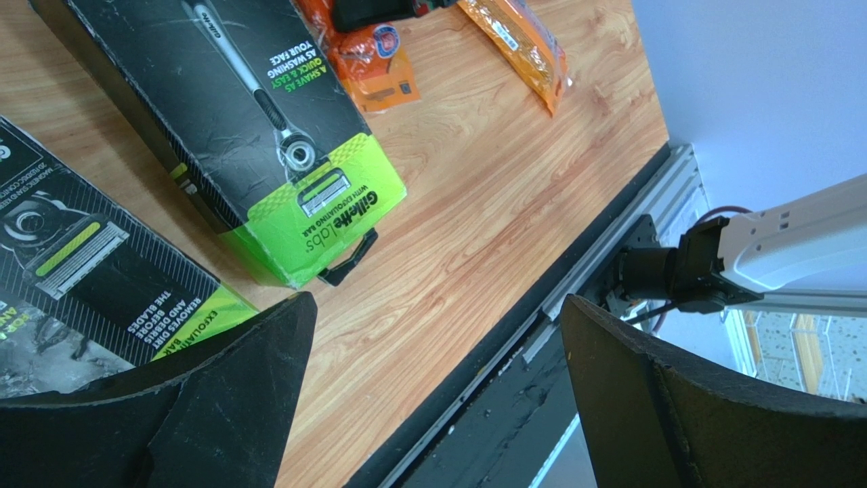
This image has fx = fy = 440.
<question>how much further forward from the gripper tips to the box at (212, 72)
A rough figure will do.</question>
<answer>Roughly 5 inches.</answer>
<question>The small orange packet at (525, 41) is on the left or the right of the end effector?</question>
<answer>Right.</answer>
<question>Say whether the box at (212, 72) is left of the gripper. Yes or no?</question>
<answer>Yes.</answer>
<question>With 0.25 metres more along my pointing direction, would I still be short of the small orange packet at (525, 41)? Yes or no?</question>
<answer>Yes.</answer>
